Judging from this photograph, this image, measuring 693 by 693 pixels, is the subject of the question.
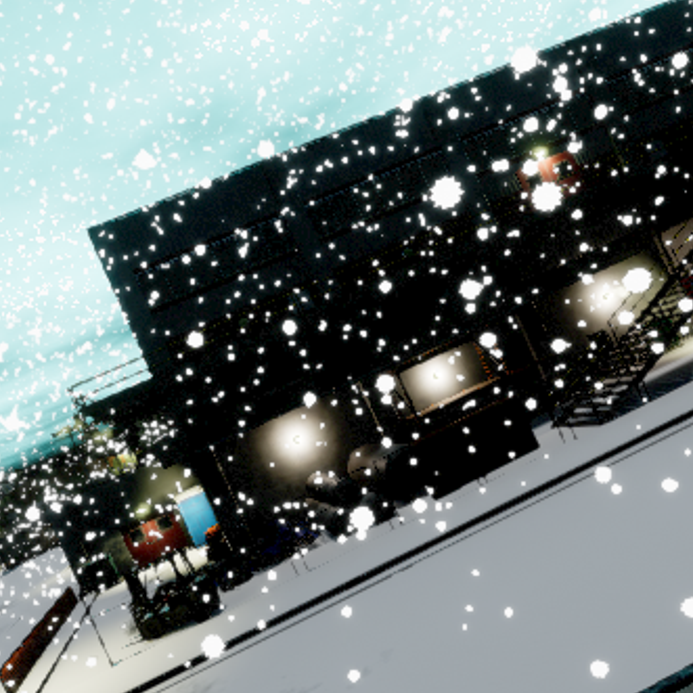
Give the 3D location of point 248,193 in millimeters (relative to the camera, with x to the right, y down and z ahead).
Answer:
(-4479, -6596, 29761)

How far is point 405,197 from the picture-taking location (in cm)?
3160

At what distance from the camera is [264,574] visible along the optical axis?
72.1 feet

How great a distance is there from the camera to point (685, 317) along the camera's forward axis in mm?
24695

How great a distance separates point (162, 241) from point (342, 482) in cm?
1323

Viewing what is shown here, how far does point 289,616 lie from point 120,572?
20510mm

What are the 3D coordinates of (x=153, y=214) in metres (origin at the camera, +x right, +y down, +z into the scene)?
(-8.41, -5.59, 28.64)

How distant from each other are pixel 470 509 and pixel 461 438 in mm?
2840

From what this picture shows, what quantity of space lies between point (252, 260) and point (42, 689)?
18.5 meters

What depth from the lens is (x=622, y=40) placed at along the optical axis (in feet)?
116

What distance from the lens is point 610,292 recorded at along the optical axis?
33.2m

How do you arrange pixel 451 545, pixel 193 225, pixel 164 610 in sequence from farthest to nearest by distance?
pixel 193 225
pixel 164 610
pixel 451 545

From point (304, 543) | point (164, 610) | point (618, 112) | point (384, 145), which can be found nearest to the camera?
point (164, 610)

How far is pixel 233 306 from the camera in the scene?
2888cm

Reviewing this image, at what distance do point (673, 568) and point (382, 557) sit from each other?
7.99m

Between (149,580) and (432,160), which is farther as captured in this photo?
(432,160)

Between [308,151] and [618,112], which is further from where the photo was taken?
[618,112]

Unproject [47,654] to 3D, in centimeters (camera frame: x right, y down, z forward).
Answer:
(-1110, 1139, 2281)

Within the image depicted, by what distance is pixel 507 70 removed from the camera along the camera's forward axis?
1322 inches

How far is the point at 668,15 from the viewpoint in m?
36.0

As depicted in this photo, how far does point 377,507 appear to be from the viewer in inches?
945

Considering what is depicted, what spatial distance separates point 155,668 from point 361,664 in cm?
677

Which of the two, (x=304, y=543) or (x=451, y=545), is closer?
(x=451, y=545)
